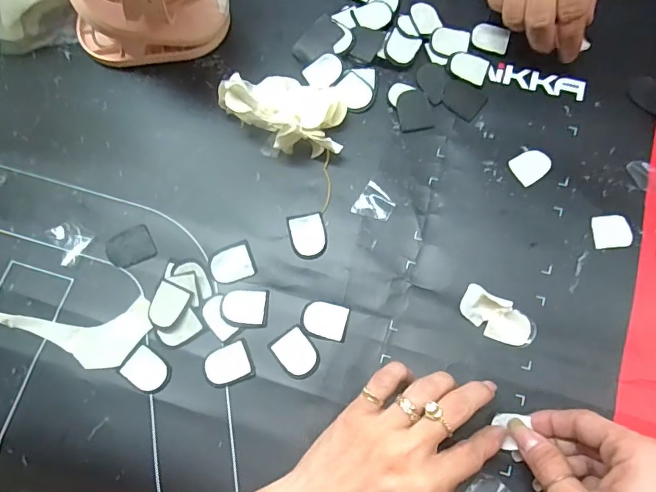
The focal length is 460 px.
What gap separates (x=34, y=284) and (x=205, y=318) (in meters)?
0.134

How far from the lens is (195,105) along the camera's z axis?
386mm

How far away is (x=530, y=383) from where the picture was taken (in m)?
0.313

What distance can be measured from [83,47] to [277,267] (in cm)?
25.4

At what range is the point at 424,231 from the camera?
1.137 ft

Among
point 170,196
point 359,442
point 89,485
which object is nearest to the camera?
point 359,442

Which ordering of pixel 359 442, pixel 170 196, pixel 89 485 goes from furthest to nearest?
1. pixel 170 196
2. pixel 89 485
3. pixel 359 442

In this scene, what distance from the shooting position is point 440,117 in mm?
372

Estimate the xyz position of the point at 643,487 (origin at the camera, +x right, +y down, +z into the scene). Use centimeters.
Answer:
(15.8, 12.1, 22.4)

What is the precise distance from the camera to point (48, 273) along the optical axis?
0.347 metres

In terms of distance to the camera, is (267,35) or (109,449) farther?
(267,35)

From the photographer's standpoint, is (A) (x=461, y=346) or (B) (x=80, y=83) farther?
(B) (x=80, y=83)

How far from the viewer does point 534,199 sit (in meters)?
0.348

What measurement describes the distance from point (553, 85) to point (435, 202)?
14.2cm

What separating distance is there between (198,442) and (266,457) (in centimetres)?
4.8

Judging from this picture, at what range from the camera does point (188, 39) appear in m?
0.380

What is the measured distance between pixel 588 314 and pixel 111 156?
1.254 ft

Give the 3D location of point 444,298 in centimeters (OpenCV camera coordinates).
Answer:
(8.4, 3.8, 33.2)

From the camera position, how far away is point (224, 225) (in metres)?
0.354

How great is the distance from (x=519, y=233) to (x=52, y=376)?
0.354 meters

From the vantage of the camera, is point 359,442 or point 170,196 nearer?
point 359,442

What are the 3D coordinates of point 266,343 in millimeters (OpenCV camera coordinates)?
(-44, 70, 328)

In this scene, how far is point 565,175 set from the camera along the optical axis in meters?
0.353
